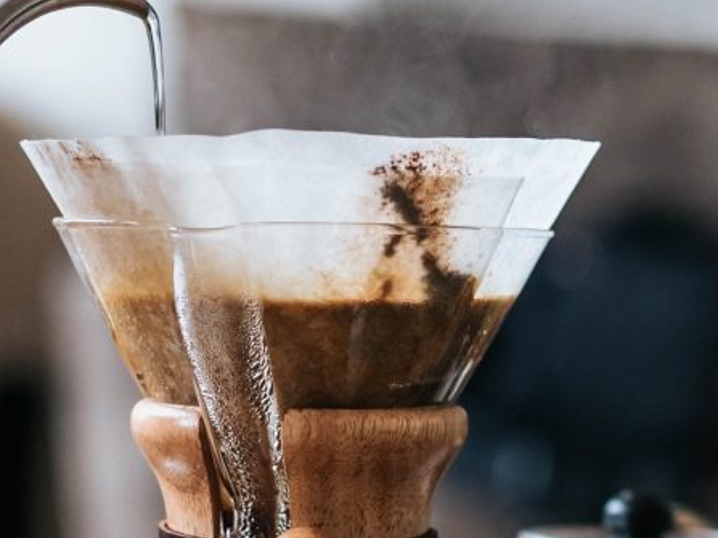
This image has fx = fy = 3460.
Estimate depth: the spot at pixel (261, 249).
848mm
how far between the spot at pixel (261, 249) and the white paper filter at (309, 175)
22mm
What is the distance between the spot at pixel (485, 188) and the spot at pixel (291, 426), measured point to point?
76mm
what is distance of the white paper filter to the camera
849mm
Depth to the spot at pixel (485, 188), please.
858mm
Tell me how far into the scene the spot at pixel (291, 426) sits, measured from the camera.
861mm
